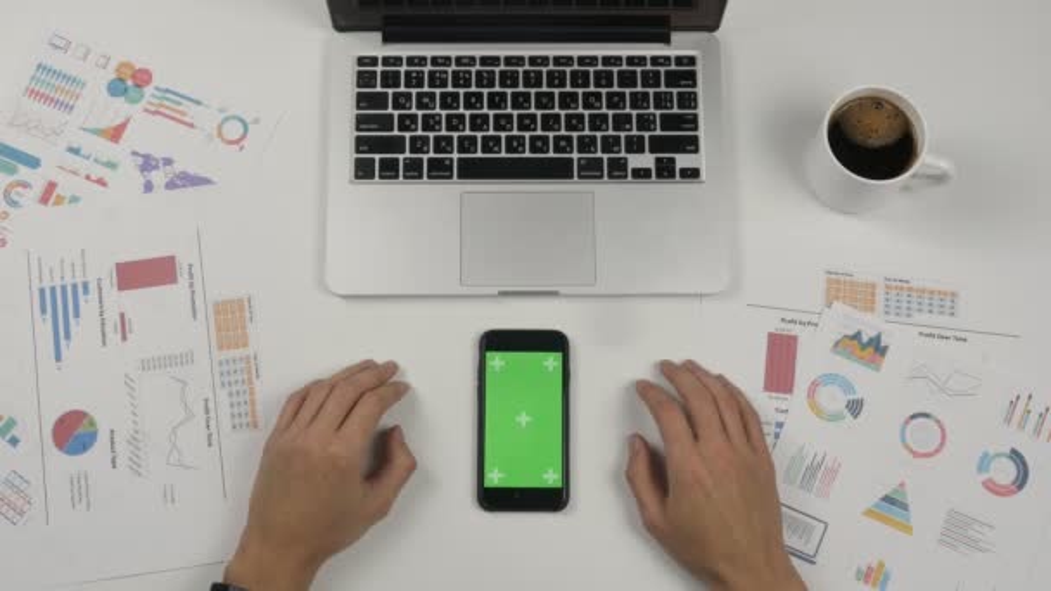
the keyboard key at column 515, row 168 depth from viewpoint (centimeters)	79
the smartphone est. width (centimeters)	7
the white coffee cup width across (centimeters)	9
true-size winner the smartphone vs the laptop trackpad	smartphone
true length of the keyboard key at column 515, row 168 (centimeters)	9
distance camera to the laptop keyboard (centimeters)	80
